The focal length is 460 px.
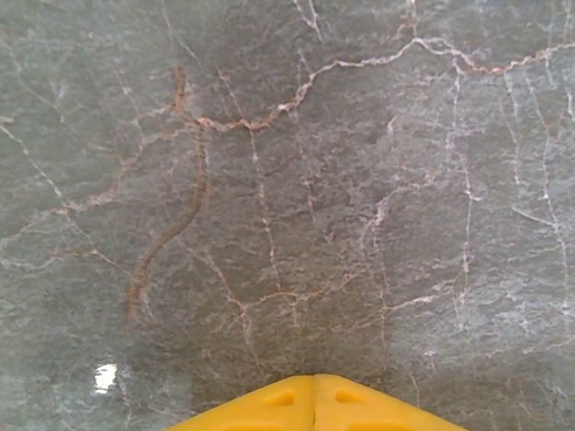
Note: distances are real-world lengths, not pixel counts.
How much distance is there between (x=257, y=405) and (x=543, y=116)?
2.73 inches

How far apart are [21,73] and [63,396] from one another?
59 millimetres

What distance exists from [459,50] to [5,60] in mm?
71

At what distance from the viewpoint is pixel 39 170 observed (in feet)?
0.253

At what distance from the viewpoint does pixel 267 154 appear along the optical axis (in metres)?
0.078

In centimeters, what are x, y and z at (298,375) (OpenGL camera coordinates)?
(0.2, -3.1, -8.9)

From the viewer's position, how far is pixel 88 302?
0.084 m

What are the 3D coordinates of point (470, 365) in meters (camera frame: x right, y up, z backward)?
(0.038, -0.031, -0.092)

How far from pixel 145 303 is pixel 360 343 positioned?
0.041 m

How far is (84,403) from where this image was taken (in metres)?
0.090

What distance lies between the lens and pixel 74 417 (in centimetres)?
9.1

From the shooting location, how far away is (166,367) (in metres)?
0.089

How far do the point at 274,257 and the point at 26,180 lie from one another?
4.3 cm

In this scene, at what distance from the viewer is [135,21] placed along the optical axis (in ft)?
0.234

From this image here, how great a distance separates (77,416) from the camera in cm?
9.1

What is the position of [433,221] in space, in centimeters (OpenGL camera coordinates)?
(2.7, -0.1, -8.3)

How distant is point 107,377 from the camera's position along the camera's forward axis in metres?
0.089

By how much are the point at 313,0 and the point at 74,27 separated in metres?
0.036
